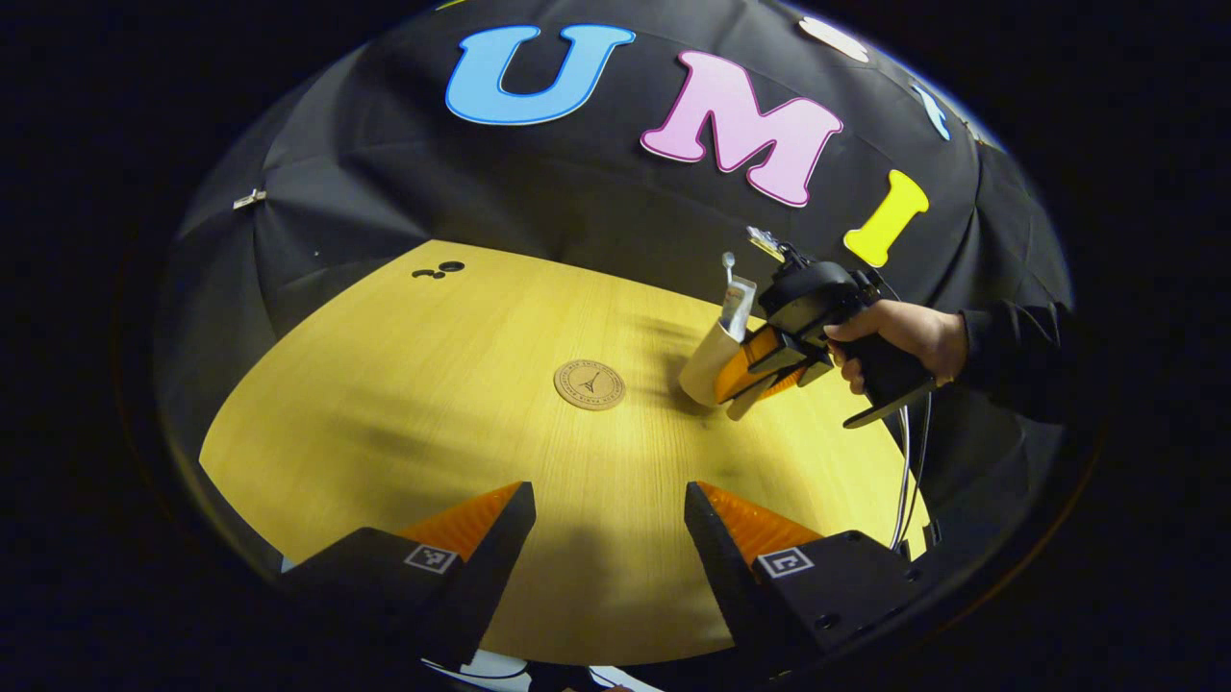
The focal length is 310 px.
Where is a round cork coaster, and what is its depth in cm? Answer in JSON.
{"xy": [590, 384], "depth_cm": 37.8}
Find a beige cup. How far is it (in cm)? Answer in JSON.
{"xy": [705, 363], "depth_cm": 34.4}
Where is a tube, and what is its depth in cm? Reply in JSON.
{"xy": [739, 306], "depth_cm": 31.7}
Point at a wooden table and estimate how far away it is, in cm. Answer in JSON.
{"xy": [404, 404], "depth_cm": 27.0}
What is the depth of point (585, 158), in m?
0.444
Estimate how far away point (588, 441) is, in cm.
30.9
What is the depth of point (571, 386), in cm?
36.6
